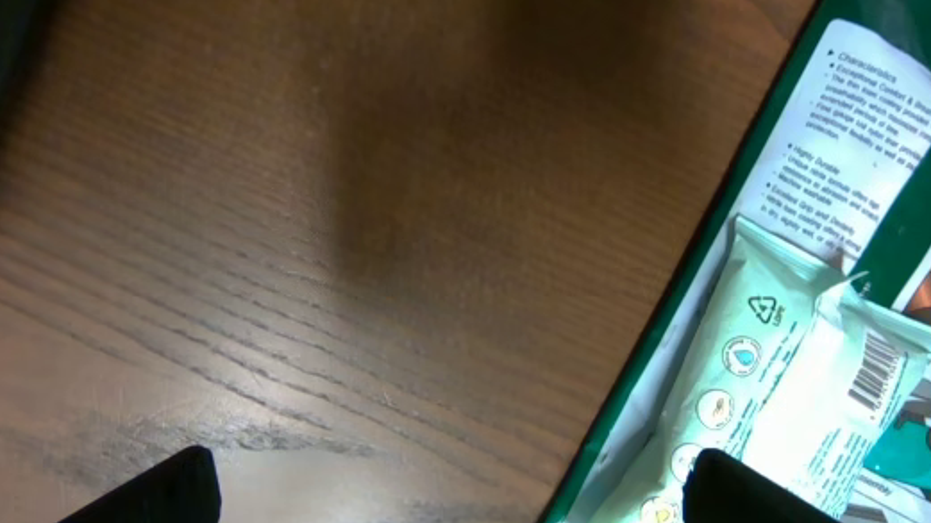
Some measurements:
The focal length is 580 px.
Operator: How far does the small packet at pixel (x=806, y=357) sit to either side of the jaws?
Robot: Right: 117 millimetres.
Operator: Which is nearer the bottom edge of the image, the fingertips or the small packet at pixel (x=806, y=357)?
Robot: The fingertips.
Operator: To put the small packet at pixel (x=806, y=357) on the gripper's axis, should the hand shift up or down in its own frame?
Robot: Down.
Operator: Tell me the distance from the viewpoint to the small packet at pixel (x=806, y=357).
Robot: ~186 millimetres.
